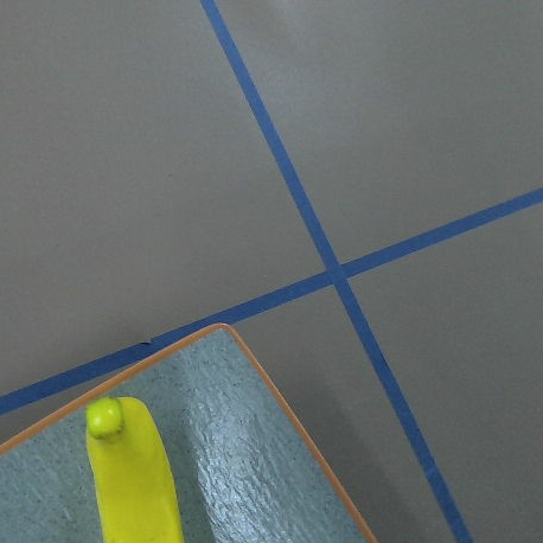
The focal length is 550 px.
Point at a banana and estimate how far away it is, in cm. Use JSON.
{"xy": [138, 504], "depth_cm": 23.9}
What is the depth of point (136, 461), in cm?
24.0
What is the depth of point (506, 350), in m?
0.38
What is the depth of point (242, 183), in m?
0.38
